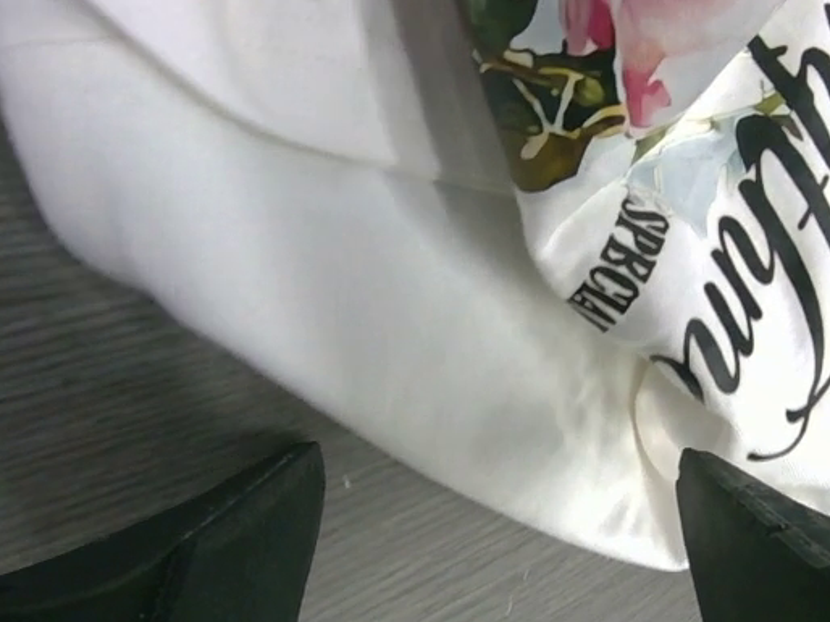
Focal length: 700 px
To center the gripper on the shirt seen at (359, 298), go left or right?
Answer: Left
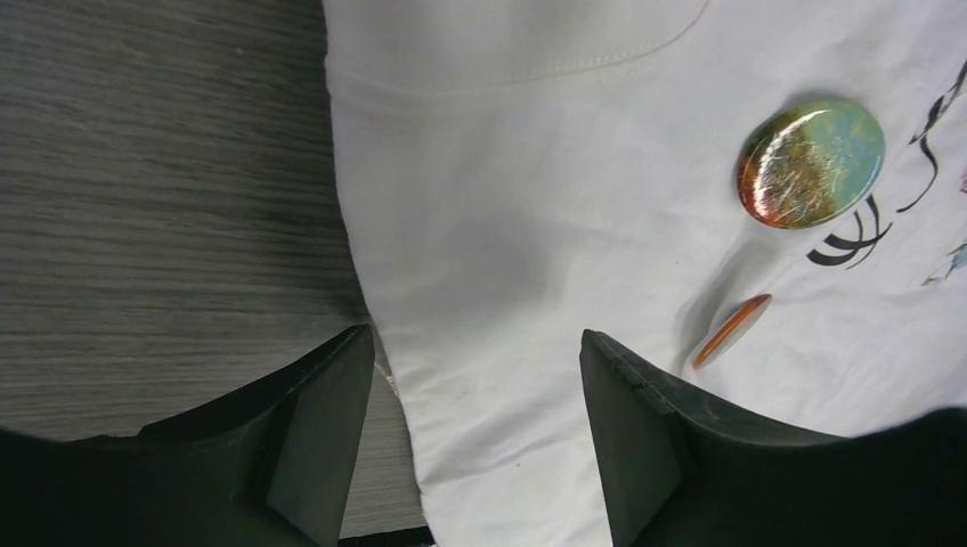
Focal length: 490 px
To center the gripper on the green-orange brooch seen at (811, 163), go left or right?
Answer: Right
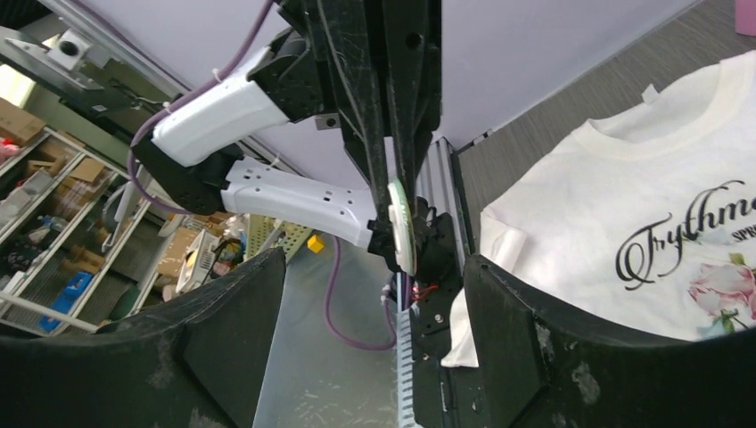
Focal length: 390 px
To center the gripper on the brooch seen at (403, 226), go left or right?
Answer: Right
